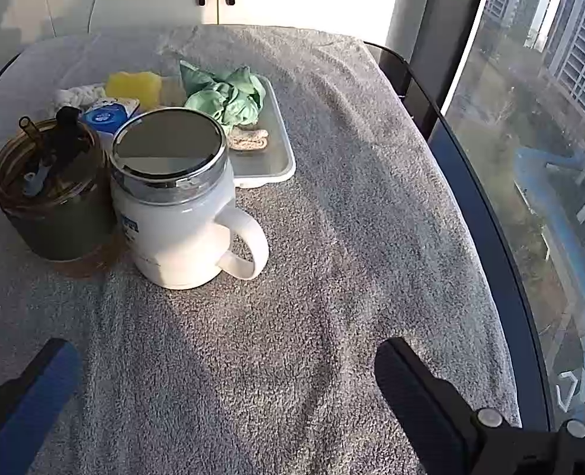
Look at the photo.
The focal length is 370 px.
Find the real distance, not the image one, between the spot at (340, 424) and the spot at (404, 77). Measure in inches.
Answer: around 24.0 inches
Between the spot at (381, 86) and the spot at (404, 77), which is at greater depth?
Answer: the spot at (404, 77)
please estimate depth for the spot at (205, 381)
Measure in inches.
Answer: around 9.4 inches
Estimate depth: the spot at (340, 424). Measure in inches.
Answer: around 9.3 inches
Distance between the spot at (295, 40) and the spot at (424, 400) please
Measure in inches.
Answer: around 25.3 inches
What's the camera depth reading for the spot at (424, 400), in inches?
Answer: around 3.2 inches
